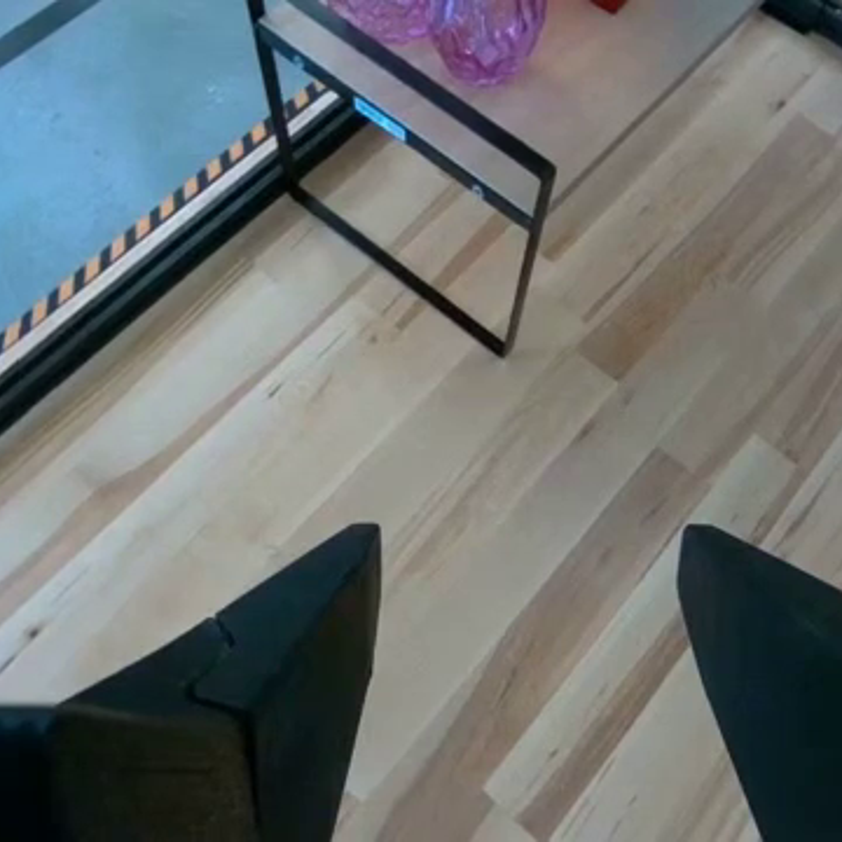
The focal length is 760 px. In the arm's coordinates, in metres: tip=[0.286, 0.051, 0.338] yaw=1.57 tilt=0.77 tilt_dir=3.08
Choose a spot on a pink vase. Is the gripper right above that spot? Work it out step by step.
Pink vase: pixel (471, 36)
Spot straight below the gripper: (462, 714)
Gap right in the picture ≈ -0.003 m
Gap up in the picture ≈ 0.305 m
Picture right, in the arm's axes = (cos(yaw), sin(yaw)) = (cos(1.57), sin(1.57)) = (0.001, 1.000)
Picture up, in the arm's axes = (-sin(yaw), cos(yaw)) = (-1.000, 0.001)
Move = gap right × picture right + gap up × picture up = -0.003 × (0.001, 1.000) + 0.305 × (-1.000, 0.001) = (-0.305, -0.003) m
New position = tip + move = (0.286, 0.051) + (-0.305, -0.003) = (-0.019, 0.048) m
Length of the move = √((-0.305)² + (-0.003)²) = 0.305 m
Lined up (within 0.02 m)? 0.305 ≥ 0.02, so no
